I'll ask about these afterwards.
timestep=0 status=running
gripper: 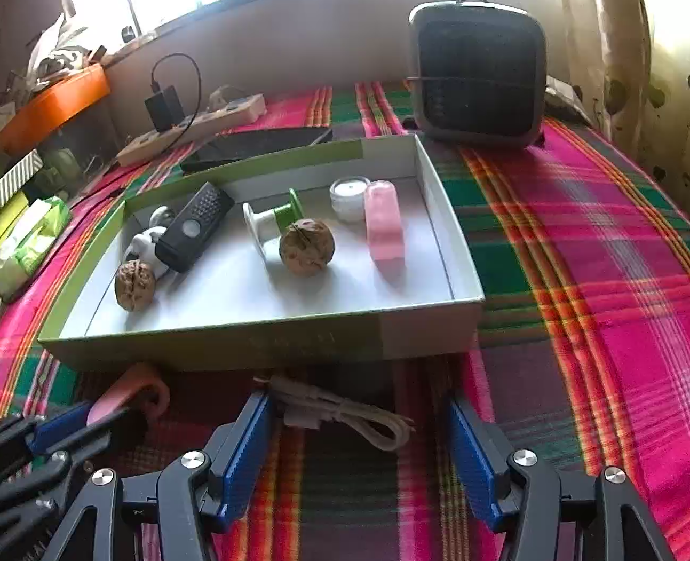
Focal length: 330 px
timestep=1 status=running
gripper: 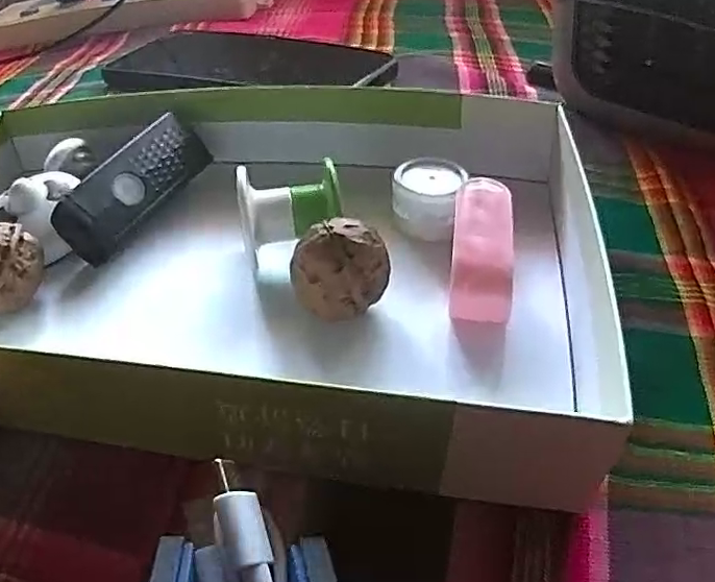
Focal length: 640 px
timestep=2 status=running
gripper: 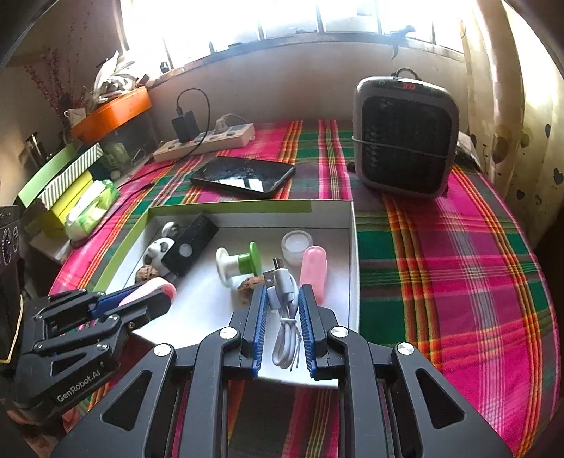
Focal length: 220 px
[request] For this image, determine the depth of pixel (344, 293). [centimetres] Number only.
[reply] 16
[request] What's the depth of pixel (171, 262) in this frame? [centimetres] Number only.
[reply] 18
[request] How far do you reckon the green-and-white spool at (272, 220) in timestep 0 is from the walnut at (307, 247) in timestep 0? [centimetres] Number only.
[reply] 3
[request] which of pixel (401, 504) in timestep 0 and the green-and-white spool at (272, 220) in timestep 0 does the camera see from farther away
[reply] green-and-white spool at (272, 220) in timestep 0
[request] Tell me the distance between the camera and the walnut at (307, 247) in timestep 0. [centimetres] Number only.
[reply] 16
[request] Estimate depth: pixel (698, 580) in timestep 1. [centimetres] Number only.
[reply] 13
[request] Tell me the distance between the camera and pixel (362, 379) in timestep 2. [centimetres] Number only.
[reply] 5
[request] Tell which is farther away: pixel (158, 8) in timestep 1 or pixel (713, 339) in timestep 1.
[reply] pixel (158, 8) in timestep 1
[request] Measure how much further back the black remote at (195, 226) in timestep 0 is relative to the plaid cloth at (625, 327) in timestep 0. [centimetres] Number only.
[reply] 8
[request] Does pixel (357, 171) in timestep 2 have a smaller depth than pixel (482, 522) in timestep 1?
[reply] No.
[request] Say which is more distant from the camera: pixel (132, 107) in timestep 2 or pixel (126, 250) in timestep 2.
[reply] pixel (132, 107) in timestep 2
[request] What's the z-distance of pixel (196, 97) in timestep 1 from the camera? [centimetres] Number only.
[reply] 24
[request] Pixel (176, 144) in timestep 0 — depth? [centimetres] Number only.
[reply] 42
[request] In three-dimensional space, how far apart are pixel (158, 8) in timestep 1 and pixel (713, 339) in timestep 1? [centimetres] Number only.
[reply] 43
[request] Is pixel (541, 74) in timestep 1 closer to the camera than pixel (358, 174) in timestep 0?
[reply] No.
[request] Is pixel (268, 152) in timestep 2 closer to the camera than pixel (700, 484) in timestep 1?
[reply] No.
